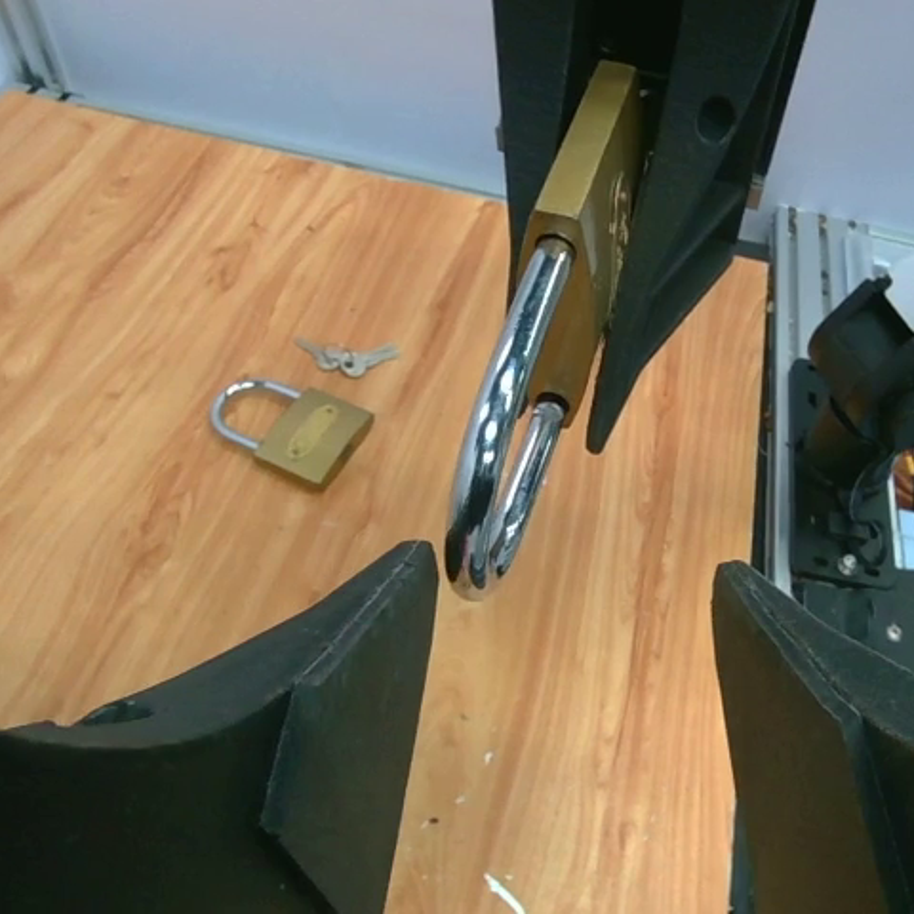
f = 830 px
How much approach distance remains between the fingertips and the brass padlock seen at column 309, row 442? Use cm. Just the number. 26.8
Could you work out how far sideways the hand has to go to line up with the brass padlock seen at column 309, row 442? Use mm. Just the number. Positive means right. -176
